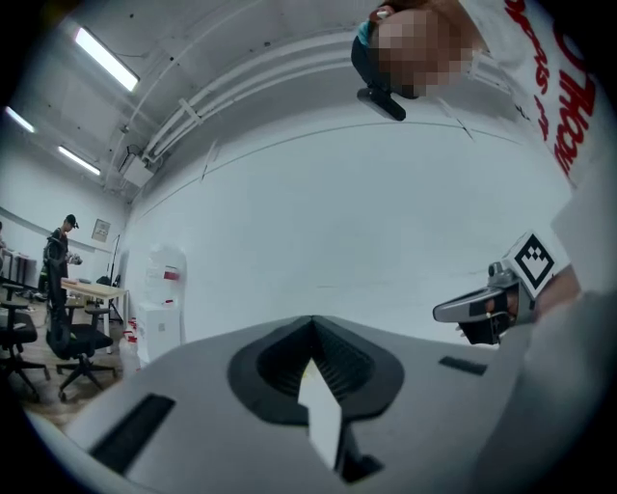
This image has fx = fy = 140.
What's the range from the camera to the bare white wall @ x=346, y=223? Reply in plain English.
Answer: It's about 638 millimeters away.
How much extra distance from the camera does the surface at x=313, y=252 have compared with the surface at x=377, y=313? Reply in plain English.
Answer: Approximately 134 millimeters.
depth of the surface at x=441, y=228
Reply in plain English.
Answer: Somewhere near 512 millimeters.
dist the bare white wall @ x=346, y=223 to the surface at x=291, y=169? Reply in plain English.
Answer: roughly 482 millimeters
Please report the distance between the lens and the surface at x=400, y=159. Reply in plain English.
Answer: Around 637 millimeters.
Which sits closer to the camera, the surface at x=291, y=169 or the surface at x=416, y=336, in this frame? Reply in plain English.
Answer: The surface at x=416, y=336 is the nearer one.
